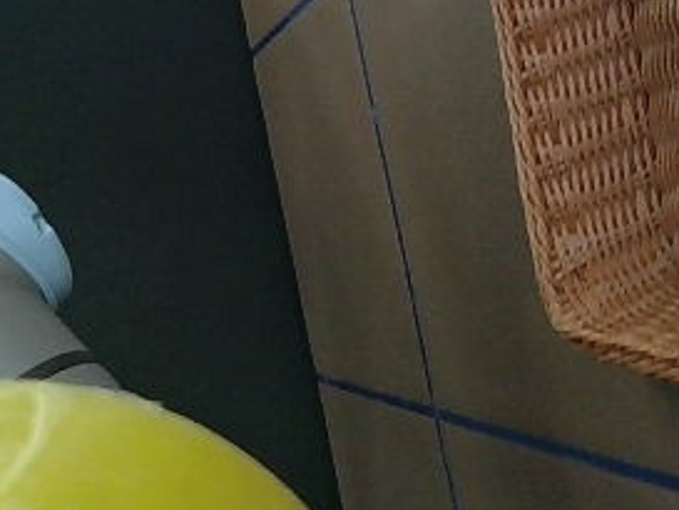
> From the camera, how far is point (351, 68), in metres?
1.033 m
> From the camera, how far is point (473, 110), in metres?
0.806 m
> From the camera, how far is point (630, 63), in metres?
0.580 m
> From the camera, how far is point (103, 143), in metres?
1.342 m
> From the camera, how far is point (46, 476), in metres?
0.116 m
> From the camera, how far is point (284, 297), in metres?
1.396 m
